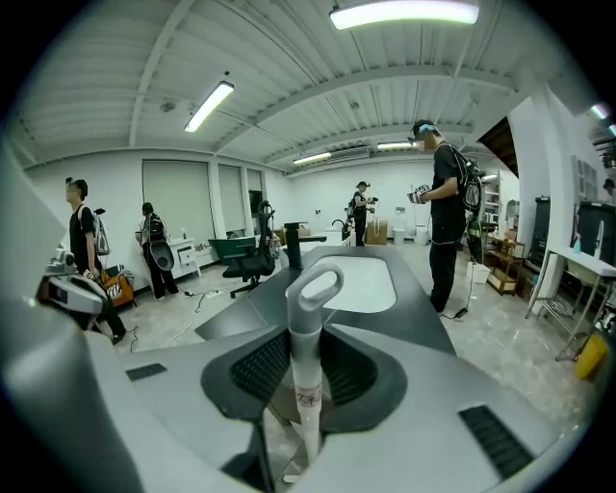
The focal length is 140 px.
Looking through the camera, the surface at (x=396, y=306) is about 0.3 m away.
The real-world distance between the broom handle located at (x=306, y=348) and the surface at (x=426, y=181) is approximately 5.2 m.
The depth of the surface at (x=228, y=235) is 3.8 m.
Of the surface at (x=391, y=324) and the broom handle located at (x=306, y=348), the more distant from the viewpoint is the surface at (x=391, y=324).
The camera's distance to the surface at (x=426, y=181) comes out to 3.3 m.
The surface at (x=295, y=142) and the surface at (x=396, y=306) are 4.2 m apart.
As for the surface at (x=295, y=142) and the surface at (x=412, y=328), the farther away is the surface at (x=295, y=142).
A string stretched from the surface at (x=391, y=324) to the surface at (x=263, y=151) would measure 4.6 m.
